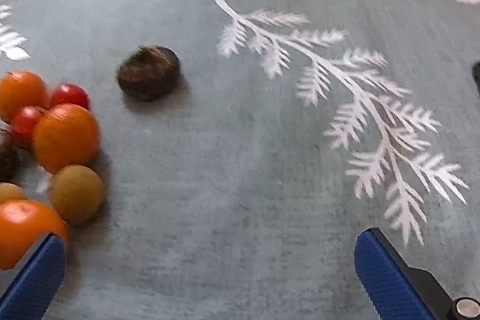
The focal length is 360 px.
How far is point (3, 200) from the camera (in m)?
0.158
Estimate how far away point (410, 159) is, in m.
0.167
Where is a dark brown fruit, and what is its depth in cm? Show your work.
Position in the image: (149, 73)
Edge pixels: (126, 93), (174, 53)
Span in the image = sqrt((174 - 126)^2 + (93 - 53)^2) = 62 px
True span: about 4.0 cm
Distance from the camera = focal length * true span / span in the image = 360 * 4.0 / 62 = 23.2 cm
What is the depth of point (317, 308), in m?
0.123
